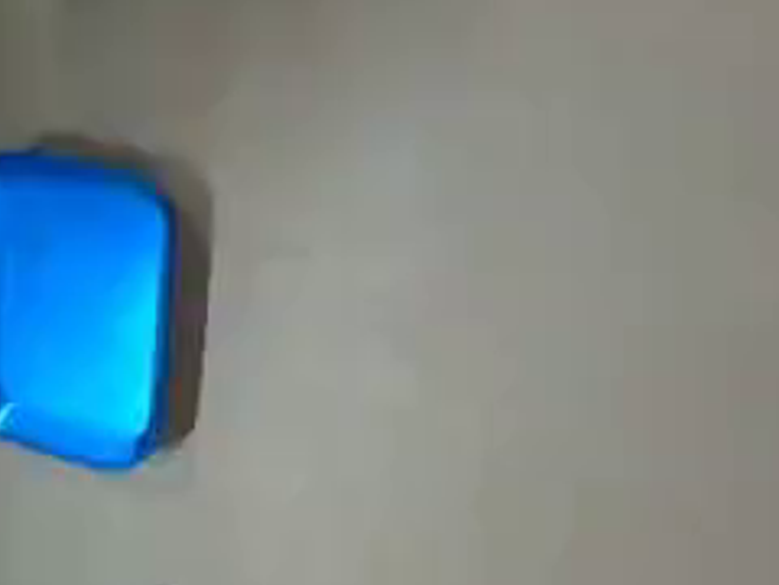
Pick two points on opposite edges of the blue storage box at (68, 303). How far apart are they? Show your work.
Real size ≈ 10.9 cm
Opposite edges: (61, 458), (75, 156)
Size in pixels = √((75 − 61)² + (458 − 156)²) = 302 px
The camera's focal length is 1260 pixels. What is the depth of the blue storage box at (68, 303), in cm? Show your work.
Depth = focal length × real size / size in pixels = 1260 × 10.9 / 302 = 45.5 cm
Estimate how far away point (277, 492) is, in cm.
43.9
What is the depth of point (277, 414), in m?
0.435
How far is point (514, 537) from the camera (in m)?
0.408
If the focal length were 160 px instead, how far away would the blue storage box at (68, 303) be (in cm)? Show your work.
Depth = focal length × real size / size in pixels = 160 × 10.9 / 302 = 5.8 cm
